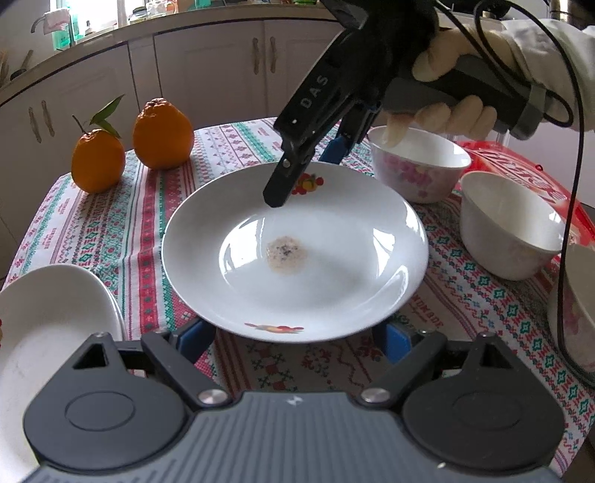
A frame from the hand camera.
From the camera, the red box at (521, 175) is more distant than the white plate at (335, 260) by 7 inches.
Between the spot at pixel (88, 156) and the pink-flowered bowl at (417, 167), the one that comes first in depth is the pink-flowered bowl at (417, 167).
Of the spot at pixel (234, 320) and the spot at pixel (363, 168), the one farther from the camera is the spot at pixel (363, 168).
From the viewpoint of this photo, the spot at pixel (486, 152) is 16 inches away.
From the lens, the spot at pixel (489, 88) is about 5 inches away.
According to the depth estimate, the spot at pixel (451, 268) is 8 inches from the camera.
